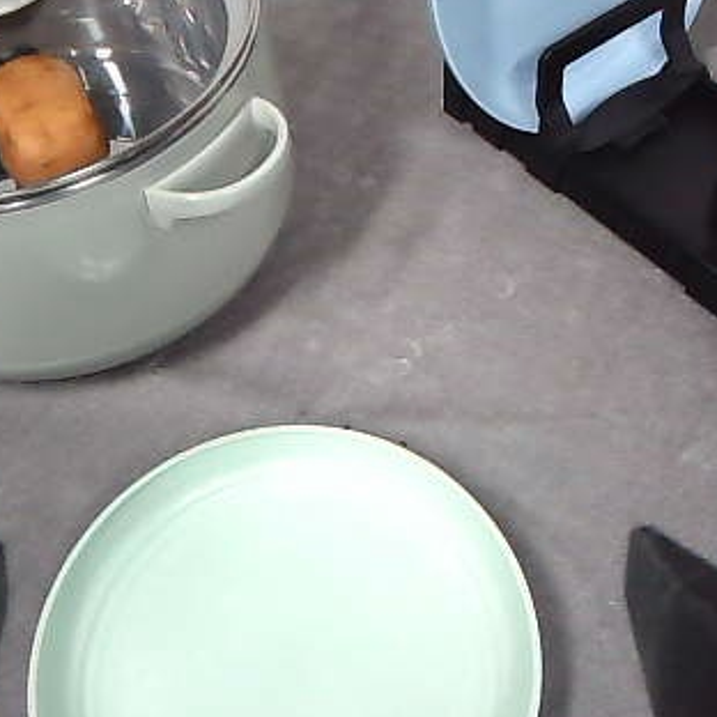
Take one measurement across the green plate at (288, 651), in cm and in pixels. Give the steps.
Real size ≈ 20.1 cm
Edges: (33, 649), (538, 649)
Size in the image = 538 - 33 = 505 px
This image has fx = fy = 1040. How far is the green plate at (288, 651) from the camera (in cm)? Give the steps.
Depth = focal length · real size / size in the image = 1040 · 20.1 / 505 = 41.4 cm
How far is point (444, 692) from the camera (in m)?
0.411
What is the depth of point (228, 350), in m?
0.532
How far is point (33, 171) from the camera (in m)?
0.507
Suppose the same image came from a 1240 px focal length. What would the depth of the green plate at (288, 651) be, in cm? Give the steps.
Depth = focal length · real size / size in the image = 1240 · 20.1 / 505 = 49.4 cm
